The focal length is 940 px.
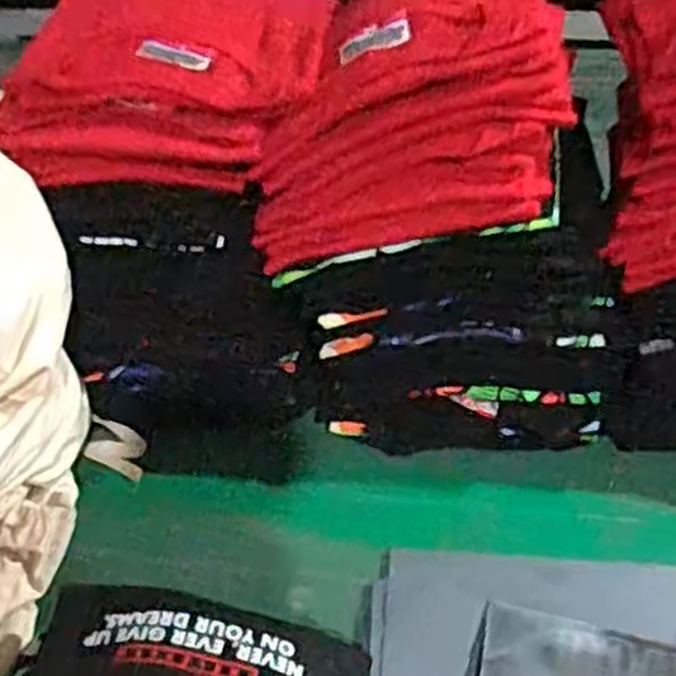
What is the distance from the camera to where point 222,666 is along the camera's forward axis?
1.923ft

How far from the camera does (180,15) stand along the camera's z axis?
2.458ft

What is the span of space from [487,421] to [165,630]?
326 mm

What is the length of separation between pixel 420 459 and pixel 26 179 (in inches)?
15.36

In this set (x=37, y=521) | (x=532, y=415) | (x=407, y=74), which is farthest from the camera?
(x=532, y=415)

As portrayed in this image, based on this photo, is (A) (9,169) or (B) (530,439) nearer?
(A) (9,169)

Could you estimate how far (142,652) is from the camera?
1.908 ft

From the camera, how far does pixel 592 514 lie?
74.6 cm

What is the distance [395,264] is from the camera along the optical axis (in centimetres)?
70.4

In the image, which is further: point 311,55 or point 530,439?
point 530,439

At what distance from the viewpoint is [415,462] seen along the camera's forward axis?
81.0cm

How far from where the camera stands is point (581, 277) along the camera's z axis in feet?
2.318

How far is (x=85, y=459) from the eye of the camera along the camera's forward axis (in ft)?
2.654

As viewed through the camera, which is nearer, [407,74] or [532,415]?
[407,74]

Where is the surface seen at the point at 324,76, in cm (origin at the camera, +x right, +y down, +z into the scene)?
(-1.0, -17.1, 63.2)

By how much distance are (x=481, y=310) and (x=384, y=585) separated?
0.734ft

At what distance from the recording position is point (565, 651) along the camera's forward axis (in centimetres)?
65.2

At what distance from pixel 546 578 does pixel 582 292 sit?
0.218m

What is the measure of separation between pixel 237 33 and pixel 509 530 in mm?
436

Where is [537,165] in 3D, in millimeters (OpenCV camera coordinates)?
(132, -114, 642)

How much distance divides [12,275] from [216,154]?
0.163 meters

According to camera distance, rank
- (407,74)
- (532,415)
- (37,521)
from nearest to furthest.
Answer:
(407,74), (37,521), (532,415)

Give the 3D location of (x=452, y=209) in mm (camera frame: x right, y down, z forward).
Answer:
(80, -89, 671)
